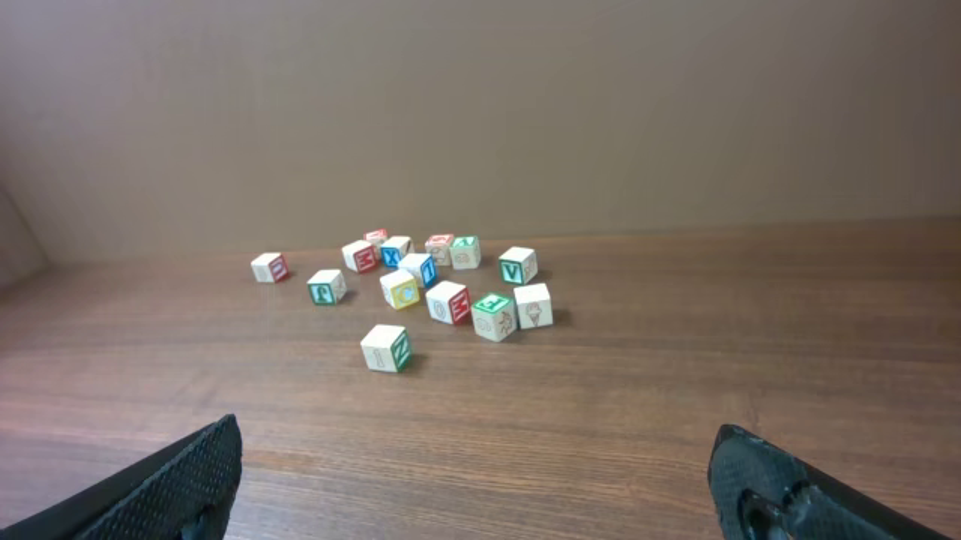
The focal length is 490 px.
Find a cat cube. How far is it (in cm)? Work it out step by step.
Pixel: (448, 297)
Opposite edges: (448, 281), (448, 323)
Apparent span = 323 - 281 = 42 px
True span ≈ 4.1 cm
Depth = focal length * true span / apparent span = 490 * 4.1 / 42 = 47.8 cm
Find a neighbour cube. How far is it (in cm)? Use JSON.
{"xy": [518, 260], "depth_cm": 51.7}
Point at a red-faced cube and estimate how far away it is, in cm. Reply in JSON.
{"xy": [358, 249], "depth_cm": 61.8}
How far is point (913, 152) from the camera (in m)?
0.488
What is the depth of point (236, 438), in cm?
9.5
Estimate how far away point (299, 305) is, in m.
0.573
